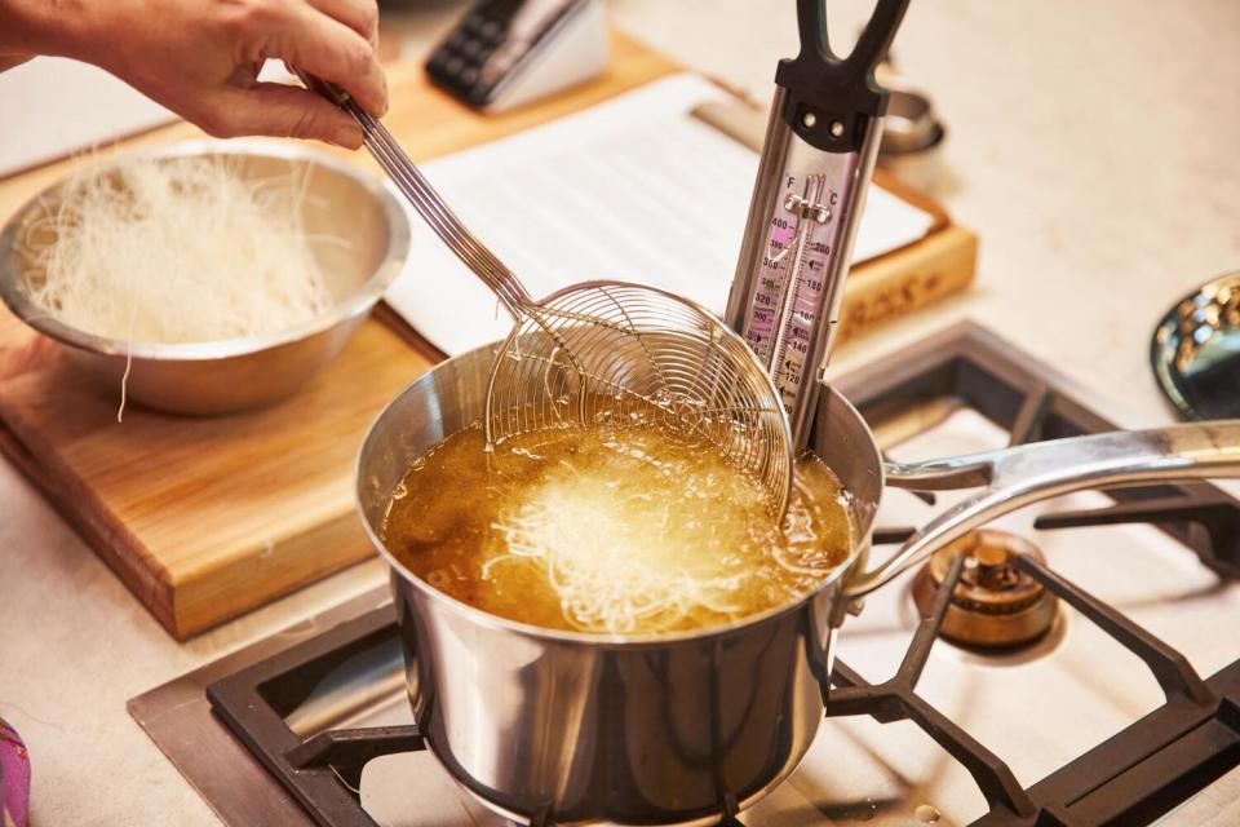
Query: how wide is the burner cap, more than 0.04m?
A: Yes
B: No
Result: A: Yes
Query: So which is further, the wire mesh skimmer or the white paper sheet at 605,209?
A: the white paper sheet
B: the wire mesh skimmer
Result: A: the white paper sheet
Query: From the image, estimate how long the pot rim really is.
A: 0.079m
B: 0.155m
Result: B: 0.155m
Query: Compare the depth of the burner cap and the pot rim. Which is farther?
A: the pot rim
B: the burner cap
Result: B: the burner cap
